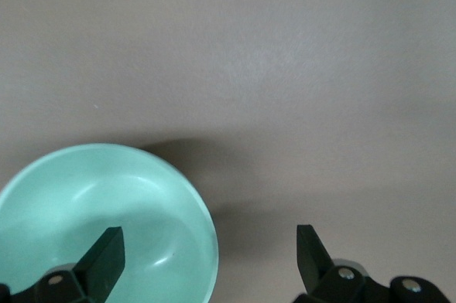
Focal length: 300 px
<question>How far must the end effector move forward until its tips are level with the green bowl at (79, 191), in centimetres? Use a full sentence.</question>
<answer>The gripper's remaining advance to be level with the green bowl at (79, 191) is 4.2 centimetres.</answer>
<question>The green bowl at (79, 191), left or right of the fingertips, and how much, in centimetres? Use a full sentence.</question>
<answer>Centering the tool tip on the green bowl at (79, 191) calls for a sideways translation of 9.2 centimetres to the left.</answer>
